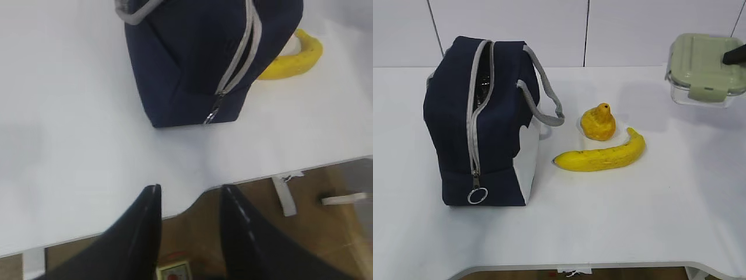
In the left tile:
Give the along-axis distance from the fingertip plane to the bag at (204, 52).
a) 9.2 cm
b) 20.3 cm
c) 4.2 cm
b
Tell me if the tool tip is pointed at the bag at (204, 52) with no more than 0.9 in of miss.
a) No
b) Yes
a
